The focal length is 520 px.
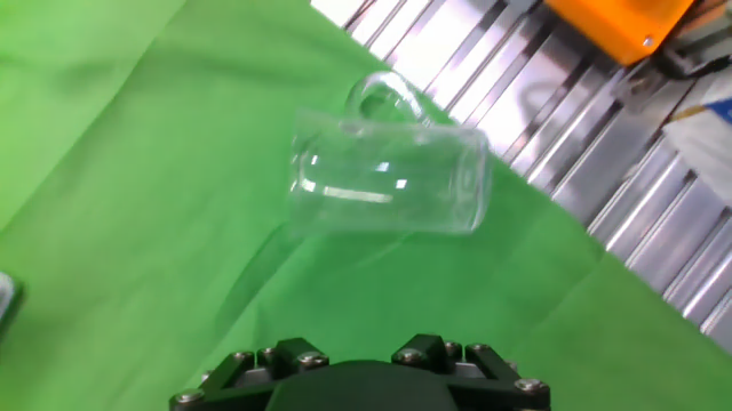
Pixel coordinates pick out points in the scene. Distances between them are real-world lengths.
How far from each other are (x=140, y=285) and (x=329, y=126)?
7.41 inches

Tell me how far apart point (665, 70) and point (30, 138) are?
0.471 metres

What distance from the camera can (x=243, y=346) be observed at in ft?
1.294

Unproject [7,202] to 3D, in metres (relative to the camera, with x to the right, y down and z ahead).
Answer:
(-0.273, 0.002, 0.391)

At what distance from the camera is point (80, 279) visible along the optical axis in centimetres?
39.2

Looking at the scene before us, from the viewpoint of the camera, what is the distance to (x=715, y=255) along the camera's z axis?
40.6 centimetres

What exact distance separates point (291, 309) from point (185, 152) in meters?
0.144

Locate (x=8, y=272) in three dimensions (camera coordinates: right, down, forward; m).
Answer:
(-0.272, 0.054, 0.390)

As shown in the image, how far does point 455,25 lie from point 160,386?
35.7cm

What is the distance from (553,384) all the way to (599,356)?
0.042m

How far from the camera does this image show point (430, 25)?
0.402 meters

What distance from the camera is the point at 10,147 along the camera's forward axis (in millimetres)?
390

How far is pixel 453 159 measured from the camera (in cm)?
39.6

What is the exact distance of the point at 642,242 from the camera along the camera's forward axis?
40.5 centimetres

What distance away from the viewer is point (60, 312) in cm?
39.2

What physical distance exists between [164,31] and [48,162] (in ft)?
0.433

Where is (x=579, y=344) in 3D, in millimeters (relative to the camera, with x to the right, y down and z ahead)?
(161, 110, 398)

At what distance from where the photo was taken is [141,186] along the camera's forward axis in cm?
39.3
